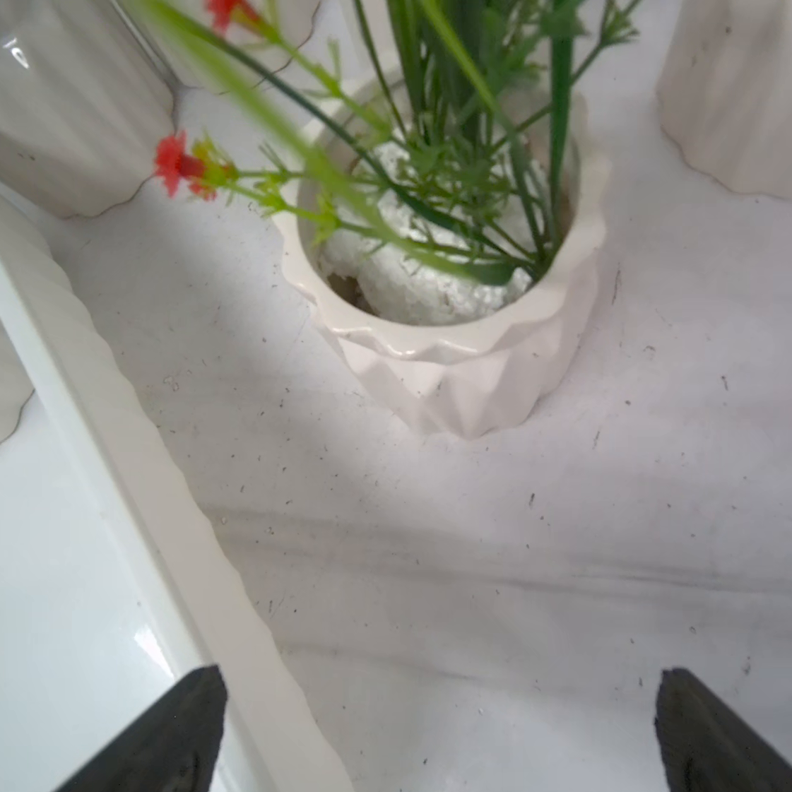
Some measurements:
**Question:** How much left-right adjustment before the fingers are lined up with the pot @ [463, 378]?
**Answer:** 0.2 in right

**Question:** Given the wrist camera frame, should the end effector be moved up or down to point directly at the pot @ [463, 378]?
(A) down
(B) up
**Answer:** B

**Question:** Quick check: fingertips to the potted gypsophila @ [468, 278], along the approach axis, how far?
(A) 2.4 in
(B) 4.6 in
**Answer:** A

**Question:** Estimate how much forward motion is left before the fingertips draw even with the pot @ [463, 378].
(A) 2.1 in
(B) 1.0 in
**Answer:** A

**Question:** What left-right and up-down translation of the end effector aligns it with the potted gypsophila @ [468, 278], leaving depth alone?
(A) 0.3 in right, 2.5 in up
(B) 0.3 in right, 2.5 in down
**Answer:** A

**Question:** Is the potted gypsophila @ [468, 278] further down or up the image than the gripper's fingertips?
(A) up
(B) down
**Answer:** A

